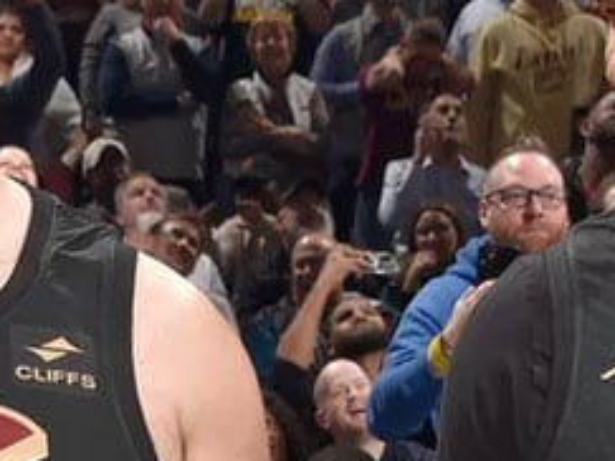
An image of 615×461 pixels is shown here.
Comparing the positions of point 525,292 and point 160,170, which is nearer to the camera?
point 525,292

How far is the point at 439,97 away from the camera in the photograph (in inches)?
457

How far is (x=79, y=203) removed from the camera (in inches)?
447

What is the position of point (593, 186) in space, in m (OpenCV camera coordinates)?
(0.81, -0.13, 8.02)

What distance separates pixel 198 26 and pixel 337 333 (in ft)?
12.8

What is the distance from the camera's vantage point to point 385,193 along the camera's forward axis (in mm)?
11382

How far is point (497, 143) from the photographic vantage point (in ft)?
38.2

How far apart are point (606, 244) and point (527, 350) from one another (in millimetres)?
173

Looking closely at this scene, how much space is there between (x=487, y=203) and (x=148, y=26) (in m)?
5.27

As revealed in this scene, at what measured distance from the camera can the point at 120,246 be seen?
317 cm

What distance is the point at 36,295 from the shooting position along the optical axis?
3.06 m

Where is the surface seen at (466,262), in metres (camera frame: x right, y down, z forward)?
(0.41, 0.08, 7.26)

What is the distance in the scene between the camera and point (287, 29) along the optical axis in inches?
489

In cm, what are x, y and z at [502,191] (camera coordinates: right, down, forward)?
(49, -10, 712)

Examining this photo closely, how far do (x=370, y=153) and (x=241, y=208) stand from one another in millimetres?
1117

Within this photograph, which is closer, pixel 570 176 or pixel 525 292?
pixel 525 292

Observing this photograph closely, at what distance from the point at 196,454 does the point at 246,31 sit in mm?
9652

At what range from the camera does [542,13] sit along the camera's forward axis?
1197 centimetres

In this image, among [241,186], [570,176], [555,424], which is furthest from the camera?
[241,186]

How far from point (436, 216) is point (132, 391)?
655 centimetres

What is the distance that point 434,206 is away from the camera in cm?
958

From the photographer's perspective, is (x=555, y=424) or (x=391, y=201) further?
(x=391, y=201)

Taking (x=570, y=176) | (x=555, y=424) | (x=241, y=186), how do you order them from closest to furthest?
1. (x=555, y=424)
2. (x=570, y=176)
3. (x=241, y=186)
